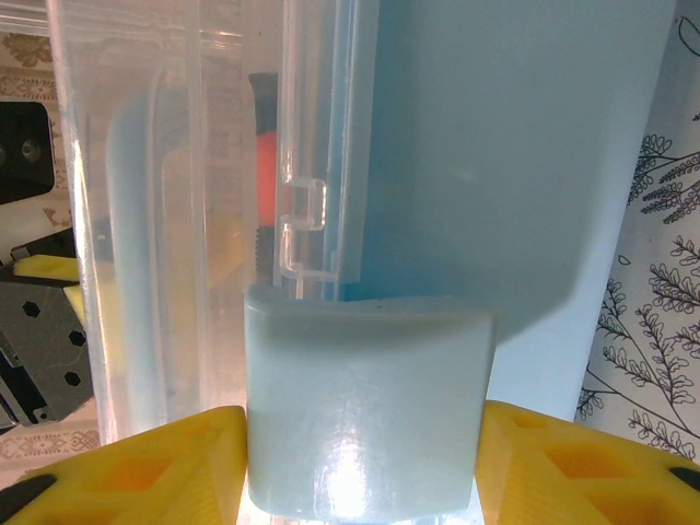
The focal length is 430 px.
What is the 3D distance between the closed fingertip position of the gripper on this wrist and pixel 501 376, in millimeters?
44

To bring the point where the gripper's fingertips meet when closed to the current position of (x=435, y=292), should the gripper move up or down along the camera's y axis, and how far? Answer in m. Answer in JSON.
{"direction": "up", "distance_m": 0.028}

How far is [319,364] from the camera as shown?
77mm

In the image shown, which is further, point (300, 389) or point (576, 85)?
point (576, 85)

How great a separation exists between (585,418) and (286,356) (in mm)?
114

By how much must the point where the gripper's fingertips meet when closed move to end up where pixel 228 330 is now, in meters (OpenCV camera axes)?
(-0.030, -0.020, 0.006)

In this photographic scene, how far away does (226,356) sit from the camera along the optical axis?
101 mm

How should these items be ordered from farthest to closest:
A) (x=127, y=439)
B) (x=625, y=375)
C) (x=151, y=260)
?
(x=625, y=375) > (x=151, y=260) > (x=127, y=439)

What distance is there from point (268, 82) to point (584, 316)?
4.05 inches

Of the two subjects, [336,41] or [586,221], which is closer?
[336,41]

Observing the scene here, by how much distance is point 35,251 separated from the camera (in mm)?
181

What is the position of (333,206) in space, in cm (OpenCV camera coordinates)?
(-0.4, -1.2, 9.2)

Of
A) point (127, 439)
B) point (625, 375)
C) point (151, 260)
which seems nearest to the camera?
point (127, 439)

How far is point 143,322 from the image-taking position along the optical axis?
0.10 m

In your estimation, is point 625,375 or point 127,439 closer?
point 127,439

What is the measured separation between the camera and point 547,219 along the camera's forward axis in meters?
0.11

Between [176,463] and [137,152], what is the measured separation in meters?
0.06

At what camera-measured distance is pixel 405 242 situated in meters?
0.10

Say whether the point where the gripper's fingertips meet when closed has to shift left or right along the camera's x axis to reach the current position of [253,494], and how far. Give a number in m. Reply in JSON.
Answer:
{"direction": "left", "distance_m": 0.021}

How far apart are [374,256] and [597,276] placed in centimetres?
6.7

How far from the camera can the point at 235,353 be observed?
10.1 centimetres

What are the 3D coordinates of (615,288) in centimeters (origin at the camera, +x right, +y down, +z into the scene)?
(7.9, 0.8, 12.8)

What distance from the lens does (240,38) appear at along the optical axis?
8.6cm

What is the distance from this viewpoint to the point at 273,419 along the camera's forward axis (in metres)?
0.08

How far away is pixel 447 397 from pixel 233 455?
0.04 metres

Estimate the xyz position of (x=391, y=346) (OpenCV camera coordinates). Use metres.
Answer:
(0.007, 0.015, 0.077)

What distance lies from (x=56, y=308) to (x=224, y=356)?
7.9 cm
